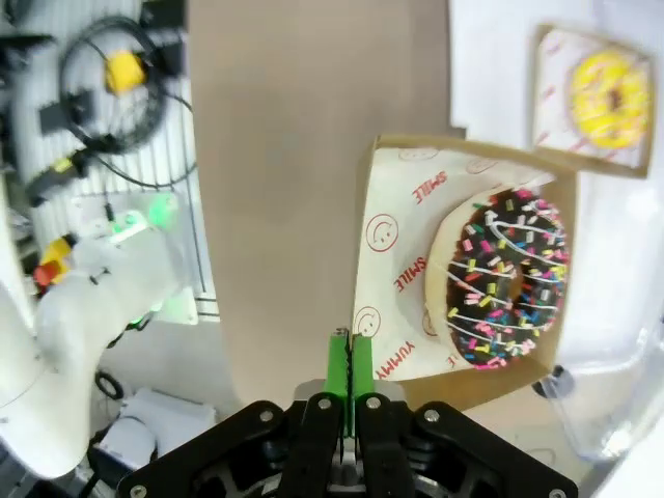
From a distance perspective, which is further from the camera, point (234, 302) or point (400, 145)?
point (234, 302)

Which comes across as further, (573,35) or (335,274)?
(335,274)

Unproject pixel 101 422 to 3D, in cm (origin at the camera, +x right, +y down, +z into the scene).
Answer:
(-160.0, 114.1, 208.0)

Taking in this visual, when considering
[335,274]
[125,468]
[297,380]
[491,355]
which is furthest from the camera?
[125,468]

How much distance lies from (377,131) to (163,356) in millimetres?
1785

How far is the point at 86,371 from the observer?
368 millimetres

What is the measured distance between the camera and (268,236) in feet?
1.302

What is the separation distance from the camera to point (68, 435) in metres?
0.307

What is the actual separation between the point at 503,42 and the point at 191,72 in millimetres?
305

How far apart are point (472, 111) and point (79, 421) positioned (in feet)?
1.720

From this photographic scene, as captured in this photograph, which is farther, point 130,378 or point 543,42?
point 130,378

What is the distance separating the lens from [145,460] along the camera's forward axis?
1.515 m

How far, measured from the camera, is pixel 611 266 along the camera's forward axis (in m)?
0.350

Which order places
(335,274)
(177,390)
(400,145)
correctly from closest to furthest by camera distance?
1. (400,145)
2. (335,274)
3. (177,390)

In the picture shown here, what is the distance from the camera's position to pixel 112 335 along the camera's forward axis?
43.6 cm

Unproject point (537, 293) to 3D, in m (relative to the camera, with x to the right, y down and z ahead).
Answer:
(0.103, 0.018, 0.170)

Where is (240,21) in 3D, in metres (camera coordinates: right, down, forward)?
(-0.090, -0.229, 0.308)

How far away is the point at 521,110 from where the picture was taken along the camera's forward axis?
0.997ft

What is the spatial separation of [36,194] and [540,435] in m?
1.952

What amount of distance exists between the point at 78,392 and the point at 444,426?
0.424 m

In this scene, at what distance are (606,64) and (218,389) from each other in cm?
194.1

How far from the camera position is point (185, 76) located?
0.465m

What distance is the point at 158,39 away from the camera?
1.440ft
